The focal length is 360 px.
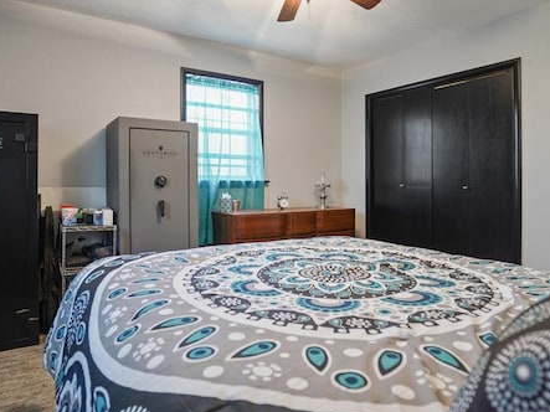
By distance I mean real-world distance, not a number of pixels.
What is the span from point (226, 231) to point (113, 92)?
1.72 metres

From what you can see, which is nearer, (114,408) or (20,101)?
(114,408)

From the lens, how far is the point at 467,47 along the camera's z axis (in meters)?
3.56

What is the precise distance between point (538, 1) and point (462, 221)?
2026 mm

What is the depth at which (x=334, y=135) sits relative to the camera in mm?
4874

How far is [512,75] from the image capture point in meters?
3.27

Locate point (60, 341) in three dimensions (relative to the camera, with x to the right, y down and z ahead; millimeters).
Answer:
(-788, 497, 1320)

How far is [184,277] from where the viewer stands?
1353 mm

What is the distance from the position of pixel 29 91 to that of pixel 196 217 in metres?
1.76

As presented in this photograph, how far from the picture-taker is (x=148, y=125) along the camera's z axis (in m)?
2.94

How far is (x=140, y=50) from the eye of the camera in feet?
11.3

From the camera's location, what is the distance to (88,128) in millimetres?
3216

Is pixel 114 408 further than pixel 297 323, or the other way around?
pixel 297 323

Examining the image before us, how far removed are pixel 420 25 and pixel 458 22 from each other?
13.8 inches

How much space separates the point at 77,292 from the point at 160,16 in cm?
274

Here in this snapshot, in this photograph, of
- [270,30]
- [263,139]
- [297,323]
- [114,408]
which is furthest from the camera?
[263,139]

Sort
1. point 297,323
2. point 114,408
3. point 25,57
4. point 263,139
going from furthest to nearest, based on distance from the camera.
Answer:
point 263,139 → point 25,57 → point 297,323 → point 114,408

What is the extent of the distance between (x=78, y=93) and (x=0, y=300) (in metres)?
1.81

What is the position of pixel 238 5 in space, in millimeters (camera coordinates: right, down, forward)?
(-307, -1699, 2979)

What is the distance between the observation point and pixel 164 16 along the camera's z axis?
3184 millimetres

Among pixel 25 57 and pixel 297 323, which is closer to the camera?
pixel 297 323

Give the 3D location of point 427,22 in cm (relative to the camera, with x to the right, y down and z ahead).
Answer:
(145, -174, 337)

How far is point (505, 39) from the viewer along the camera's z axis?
3.29m
